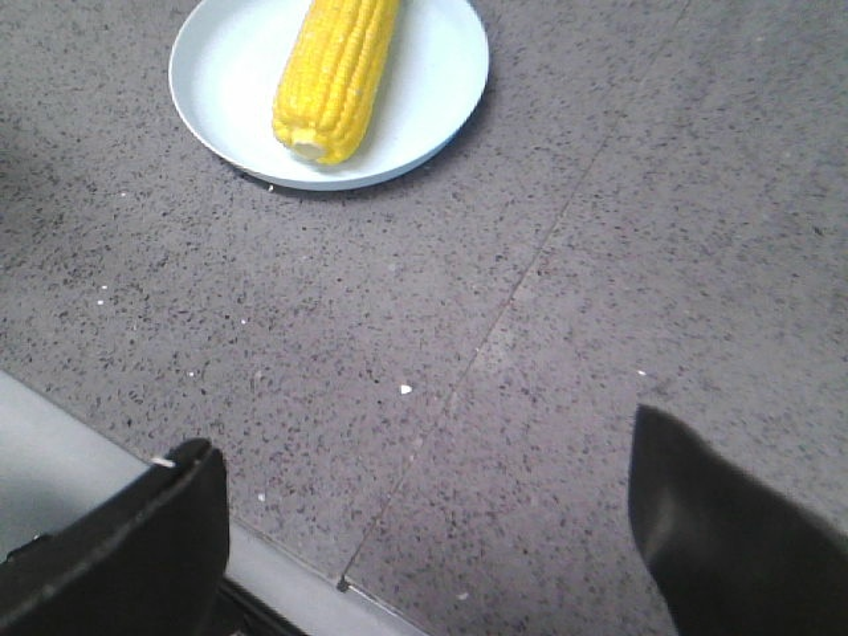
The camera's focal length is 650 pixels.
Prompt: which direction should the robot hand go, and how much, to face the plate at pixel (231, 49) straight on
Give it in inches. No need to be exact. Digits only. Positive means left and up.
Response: +5, +3

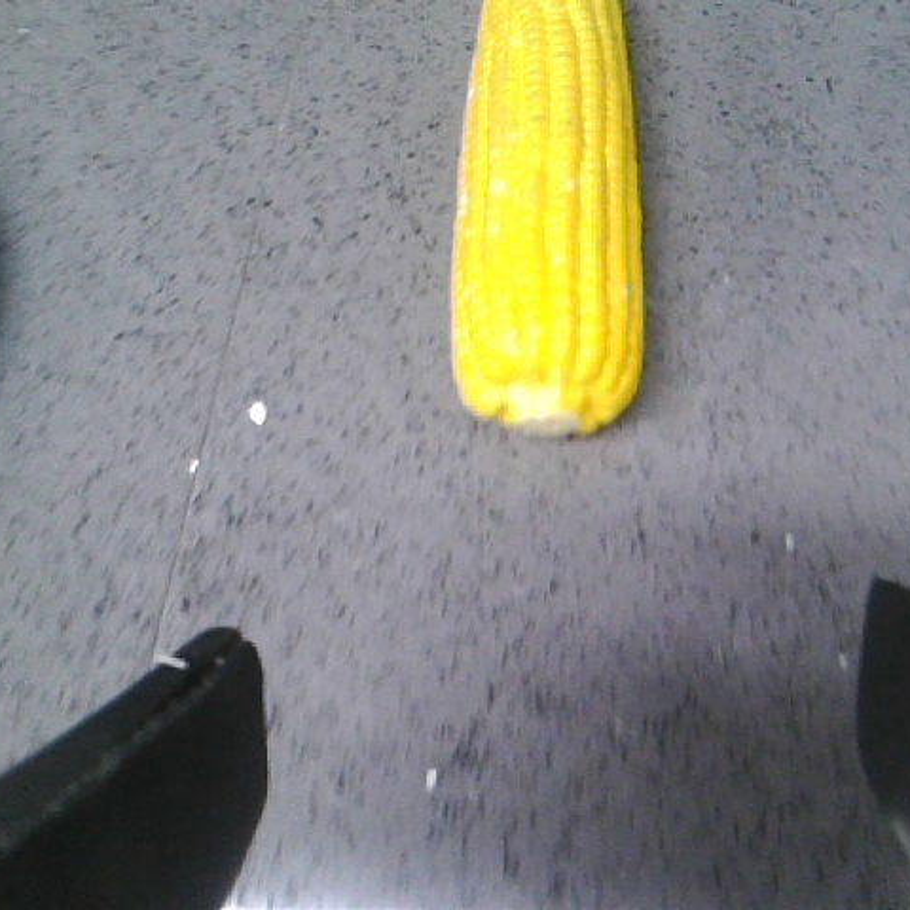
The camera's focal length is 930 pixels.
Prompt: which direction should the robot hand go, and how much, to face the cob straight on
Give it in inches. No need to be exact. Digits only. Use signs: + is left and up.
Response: +0, +1

